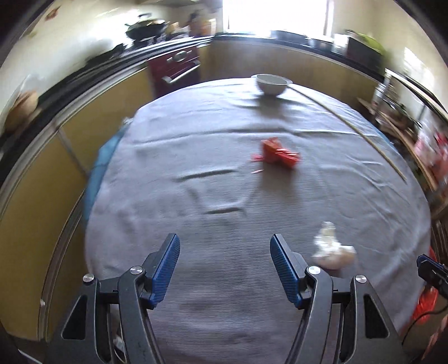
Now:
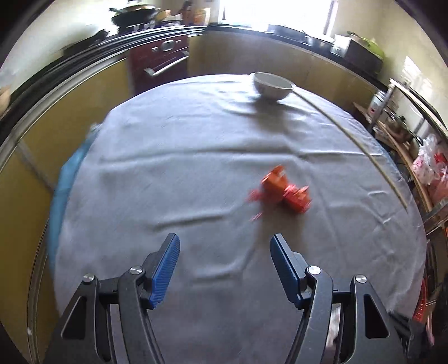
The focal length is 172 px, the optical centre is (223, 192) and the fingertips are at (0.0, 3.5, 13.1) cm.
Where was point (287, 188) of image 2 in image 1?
[281, 150]
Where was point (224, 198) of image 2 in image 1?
[232, 160]
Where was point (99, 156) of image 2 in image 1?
[133, 140]
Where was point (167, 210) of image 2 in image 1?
[189, 168]
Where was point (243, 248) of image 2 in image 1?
[247, 191]
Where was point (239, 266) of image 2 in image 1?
[244, 203]
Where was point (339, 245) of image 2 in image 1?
[331, 195]
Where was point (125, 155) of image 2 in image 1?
[154, 138]
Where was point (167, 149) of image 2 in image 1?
[188, 132]
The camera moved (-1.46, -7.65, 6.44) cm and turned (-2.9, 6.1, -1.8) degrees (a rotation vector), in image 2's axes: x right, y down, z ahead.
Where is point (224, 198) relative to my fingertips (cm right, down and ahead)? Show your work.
Same point in image 1: (232, 160)
Lens distortion: small
Without the rotation = (232, 160) rotated by (2.9, -6.1, 1.8) degrees = (215, 151)
Disparity in y = 151 - 198 = -47 px
Pixels from centre = 151 - 192 = -41 px
Depth = (focal length * move down - pixels from centre * move ahead) / disparity = (172 * (-7.65) - (-41) * 6.44) / (-47) = (-1315.8 - (-264.04)) / (-47) = -1051.76 / (-47) = 22.4 cm
Right of the camera = (x - centre x) * depth / focal length = (224 - 223) * 22.4 / 172 = 0.1 cm
Down from the camera = (y - centre y) * depth / focal length = (198 - 192) * 22.4 / 172 = 0.8 cm
From the fingertips = (right, down, depth) - fingertips = (0.1, 0.8, 22.4) - (0.0, 3.5, 13.1) = (0.1, -2.7, 9.3) cm
Would closing now pinch that exact spot? no
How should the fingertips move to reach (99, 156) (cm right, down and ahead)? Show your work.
Same point in image 1: (133, 140)
Lens distortion: too large to triangulate
Depth ≈ 23.7 cm
Right of the camera ≈ -21.5 cm
Down from the camera ≈ -6.2 cm
From the fingertips = (right, down, depth) - fingertips = (-21.5, -6.2, 23.7) - (0.0, 3.5, 13.1) = (-21.5, -9.7, 10.6) cm
Would closing now pinch that exact spot? no
